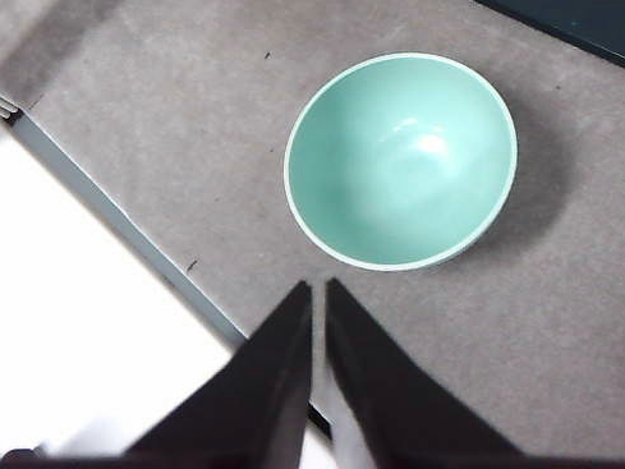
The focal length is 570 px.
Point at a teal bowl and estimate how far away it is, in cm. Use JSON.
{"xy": [400, 168], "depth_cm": 34.9}
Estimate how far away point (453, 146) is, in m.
0.340
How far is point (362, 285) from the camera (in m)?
0.333
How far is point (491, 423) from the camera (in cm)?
28.3
